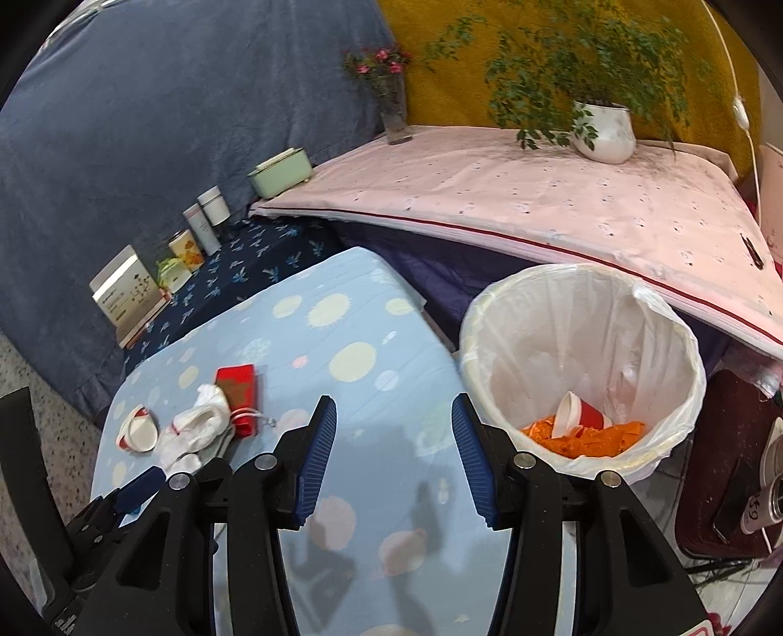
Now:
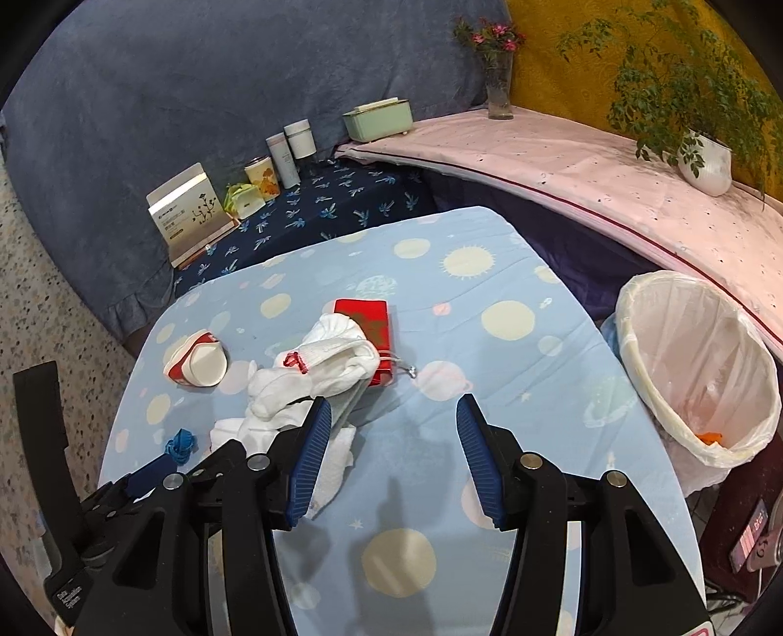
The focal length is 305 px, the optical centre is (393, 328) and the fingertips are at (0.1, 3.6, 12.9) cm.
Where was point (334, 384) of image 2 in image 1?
[196, 442]
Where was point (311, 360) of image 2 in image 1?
[180, 425]
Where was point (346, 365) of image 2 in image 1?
[204, 426]
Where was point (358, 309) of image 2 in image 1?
[232, 375]
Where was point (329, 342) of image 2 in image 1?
[193, 409]
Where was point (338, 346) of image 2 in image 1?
[197, 412]
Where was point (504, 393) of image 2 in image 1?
[340, 432]
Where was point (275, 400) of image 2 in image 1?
[170, 456]
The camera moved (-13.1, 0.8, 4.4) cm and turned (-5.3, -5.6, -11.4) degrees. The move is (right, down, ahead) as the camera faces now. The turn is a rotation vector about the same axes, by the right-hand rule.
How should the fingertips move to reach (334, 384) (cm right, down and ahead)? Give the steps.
In image 1: (196, 442)
Lens distortion: too large to triangulate
Depth by eye ≈ 20.4 cm
Right of the camera ≈ -4.1 cm
Down from the camera ≈ 3.9 cm
From the fingertips = (right, down, depth) − fingertips = (-4.1, 3.9, 20.4) − (0.1, 3.6, 12.9) = (-4.2, 0.3, 7.5) cm
Between the fingers? no
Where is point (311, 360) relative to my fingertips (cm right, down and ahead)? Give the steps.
In image 1: (180, 425)
Lens distortion: too large to triangulate
Depth by eye ≈ 20.1 cm
Right of the camera ≈ -5.6 cm
Down from the camera ≈ 2.2 cm
From the fingertips = (right, down, depth) − fingertips = (-5.6, 2.2, 20.1) − (0.1, 3.6, 12.9) = (-5.7, -1.4, 7.2) cm
Between the fingers? no
